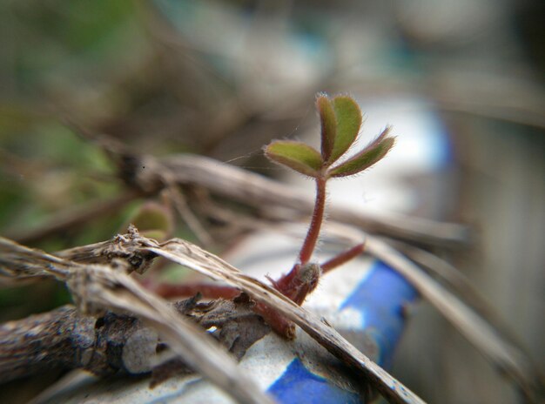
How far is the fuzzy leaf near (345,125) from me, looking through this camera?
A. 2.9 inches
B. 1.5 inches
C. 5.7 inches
A
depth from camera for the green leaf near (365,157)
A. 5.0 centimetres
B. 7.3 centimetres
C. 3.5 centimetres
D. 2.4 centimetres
B
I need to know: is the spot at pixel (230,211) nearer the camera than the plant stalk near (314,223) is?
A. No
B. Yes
A
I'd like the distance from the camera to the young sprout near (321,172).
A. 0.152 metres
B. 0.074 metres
B
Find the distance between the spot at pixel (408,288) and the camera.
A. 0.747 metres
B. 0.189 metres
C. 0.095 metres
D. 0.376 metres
C
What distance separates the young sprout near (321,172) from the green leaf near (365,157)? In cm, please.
0.5 centimetres
